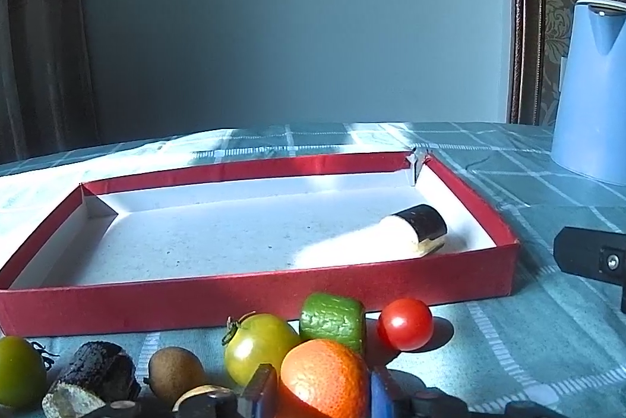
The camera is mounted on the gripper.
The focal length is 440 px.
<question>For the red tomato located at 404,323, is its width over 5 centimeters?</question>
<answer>no</answer>
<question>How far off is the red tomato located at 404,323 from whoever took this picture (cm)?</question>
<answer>20.8 centimeters</answer>
